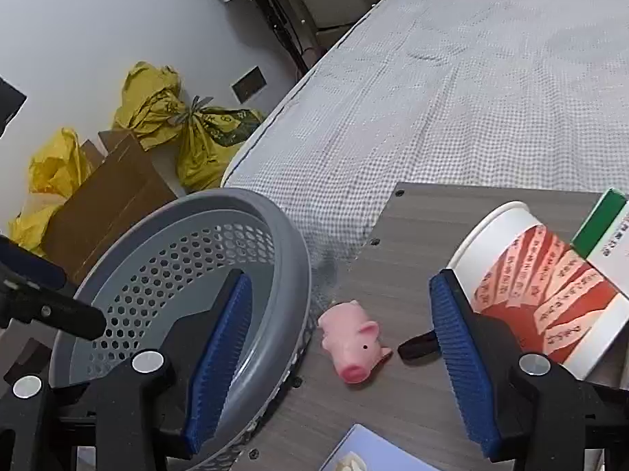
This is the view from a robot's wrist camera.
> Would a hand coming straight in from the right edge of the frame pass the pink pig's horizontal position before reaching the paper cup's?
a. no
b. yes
a
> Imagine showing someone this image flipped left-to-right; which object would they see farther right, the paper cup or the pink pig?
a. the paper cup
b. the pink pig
b
